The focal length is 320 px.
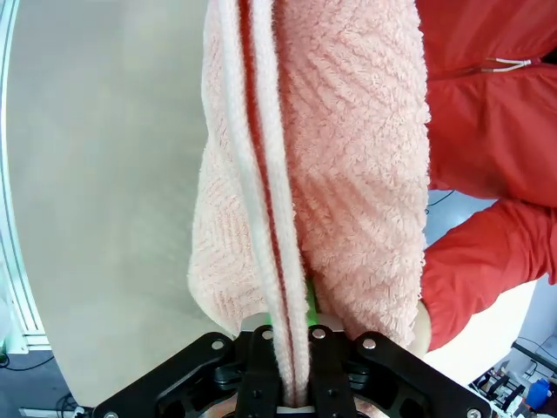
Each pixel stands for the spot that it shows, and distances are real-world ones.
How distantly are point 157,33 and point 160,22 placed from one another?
21 mm

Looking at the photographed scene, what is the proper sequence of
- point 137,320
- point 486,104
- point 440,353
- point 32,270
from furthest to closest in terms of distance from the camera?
point 440,353
point 137,320
point 32,270
point 486,104

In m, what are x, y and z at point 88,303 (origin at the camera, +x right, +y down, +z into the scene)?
(-0.341, 0.158, 0.477)

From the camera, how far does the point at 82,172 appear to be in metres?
0.431

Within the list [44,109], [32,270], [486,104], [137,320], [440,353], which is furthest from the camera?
[440,353]

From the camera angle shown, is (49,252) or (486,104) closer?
(486,104)

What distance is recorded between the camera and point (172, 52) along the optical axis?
0.442 m

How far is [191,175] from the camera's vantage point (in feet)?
1.646

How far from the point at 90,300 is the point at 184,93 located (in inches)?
15.43

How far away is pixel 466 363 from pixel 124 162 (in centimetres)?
141.0

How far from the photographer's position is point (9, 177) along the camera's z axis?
1.240ft

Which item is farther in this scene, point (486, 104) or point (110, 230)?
point (110, 230)

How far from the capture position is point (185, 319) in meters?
0.554

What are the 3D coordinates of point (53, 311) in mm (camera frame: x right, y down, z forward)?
(-411, 176, 451)

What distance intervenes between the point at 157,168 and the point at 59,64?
0.247m

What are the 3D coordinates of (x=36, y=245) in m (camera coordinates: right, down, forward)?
(-0.409, 0.051, 0.421)

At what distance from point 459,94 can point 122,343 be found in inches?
27.41

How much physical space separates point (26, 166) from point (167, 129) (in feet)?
0.823

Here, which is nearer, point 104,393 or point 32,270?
point 32,270

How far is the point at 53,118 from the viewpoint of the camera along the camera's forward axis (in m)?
0.392

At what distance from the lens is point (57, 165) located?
0.411 m

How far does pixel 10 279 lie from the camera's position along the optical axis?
1.698 feet

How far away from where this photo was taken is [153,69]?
43.7 cm
